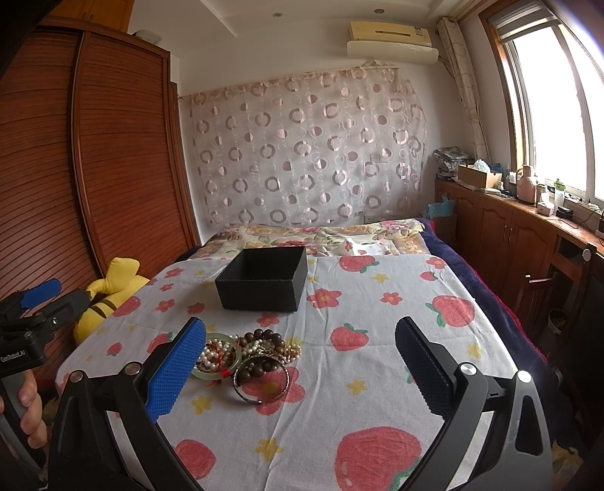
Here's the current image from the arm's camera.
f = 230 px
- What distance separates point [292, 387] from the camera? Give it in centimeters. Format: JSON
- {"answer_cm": 22.3}
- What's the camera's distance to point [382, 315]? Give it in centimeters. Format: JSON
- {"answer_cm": 31.4}
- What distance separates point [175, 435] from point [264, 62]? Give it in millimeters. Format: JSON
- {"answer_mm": 2530}
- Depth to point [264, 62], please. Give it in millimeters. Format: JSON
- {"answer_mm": 1651}
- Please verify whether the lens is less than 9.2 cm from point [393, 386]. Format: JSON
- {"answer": false}
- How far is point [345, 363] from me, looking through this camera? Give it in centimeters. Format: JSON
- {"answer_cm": 24.6}
